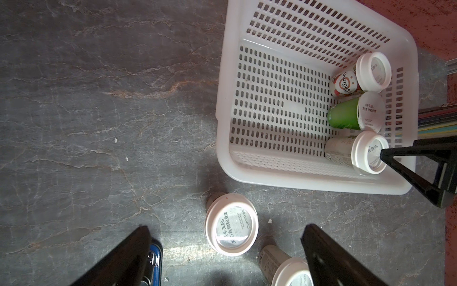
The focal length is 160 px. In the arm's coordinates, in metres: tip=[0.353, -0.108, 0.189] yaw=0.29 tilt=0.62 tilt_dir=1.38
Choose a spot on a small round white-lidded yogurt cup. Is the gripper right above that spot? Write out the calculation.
Small round white-lidded yogurt cup: pixel (232, 219)
Where the gripper would land: (193, 182)
Error right in the image ≈ 0.044 m
Error up in the image ≈ -0.038 m
Image right, in the arm's axes = (cos(yaw), sin(yaw)) = (cos(0.29), sin(0.29)) = (0.958, 0.286)
Image up, in the arm's axes = (-sin(yaw), cos(yaw)) = (-0.286, 0.958)
Move = error right × image right + error up × image up = 0.044 × (0.958, 0.286) + (-0.038) × (-0.286, 0.958) = (0.053, -0.024) m
New position = tip + move = (0.353, -0.108) + (0.053, -0.024) = (0.406, -0.132) m
Distance to move = √(0.053² + (-0.024)²) = 0.058 m
Lined up (within 0.02 m)? 0.058 ≥ 0.02, so no
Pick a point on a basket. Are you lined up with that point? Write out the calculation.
Basket: pixel (291, 42)
Where the gripper would land: (193, 182)
Error right in the image ≈ 0.173 m
Error up in the image ≈ 0.237 m
Image right, in the arm's axes = (cos(yaw), sin(yaw)) = (cos(0.29), sin(0.29)) = (0.958, 0.286)
Image up, in the arm's axes = (-sin(yaw), cos(yaw)) = (-0.286, 0.958)
Move = error right × image right + error up × image up = 0.173 × (0.958, 0.286) + 0.237 × (-0.286, 0.958) = (0.098, 0.277) m
New position = tip + move = (0.353, -0.108) + (0.098, 0.277) = (0.451, 0.169) m
Distance to move = √(0.098² + 0.277²) = 0.294 m
Lined up (within 0.02 m)? 0.294 ≥ 0.02, so no
